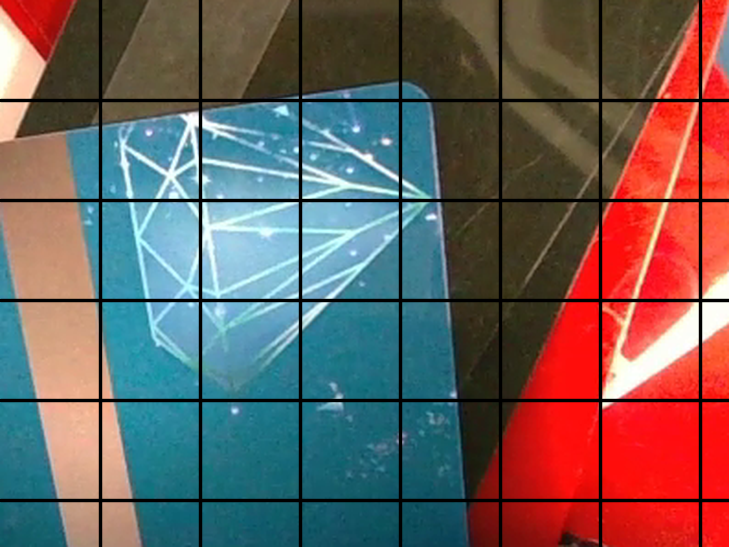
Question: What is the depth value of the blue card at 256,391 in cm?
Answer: Roughly 8.1 centimeters

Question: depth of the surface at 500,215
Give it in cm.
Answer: Roughly 8.4 centimeters

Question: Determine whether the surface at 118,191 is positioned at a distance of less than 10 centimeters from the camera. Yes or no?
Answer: Yes

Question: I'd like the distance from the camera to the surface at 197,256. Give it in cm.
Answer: Roughly 7.7 centimeters

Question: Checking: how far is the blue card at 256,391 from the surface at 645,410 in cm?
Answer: Roughly 4.5 centimeters

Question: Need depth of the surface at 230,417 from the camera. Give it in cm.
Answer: Roughly 8.1 centimeters

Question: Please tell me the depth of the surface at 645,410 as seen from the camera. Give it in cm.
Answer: Roughly 9.6 centimeters

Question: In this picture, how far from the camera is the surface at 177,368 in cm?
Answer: Roughly 7.9 centimeters

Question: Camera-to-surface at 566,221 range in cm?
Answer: Roughly 8.6 centimeters

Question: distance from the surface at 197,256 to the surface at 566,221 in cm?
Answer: Roughly 3.8 centimeters

